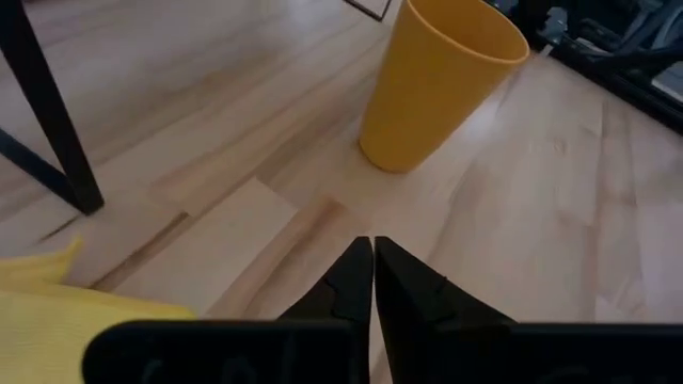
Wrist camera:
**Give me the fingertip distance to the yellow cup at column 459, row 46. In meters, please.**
0.140m

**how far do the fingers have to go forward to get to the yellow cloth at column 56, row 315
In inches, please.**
1.0in

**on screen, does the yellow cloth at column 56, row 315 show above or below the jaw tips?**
Below

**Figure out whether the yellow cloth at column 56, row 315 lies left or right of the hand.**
Left

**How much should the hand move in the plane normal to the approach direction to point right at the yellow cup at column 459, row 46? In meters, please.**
Right 0.053m / up 0.068m

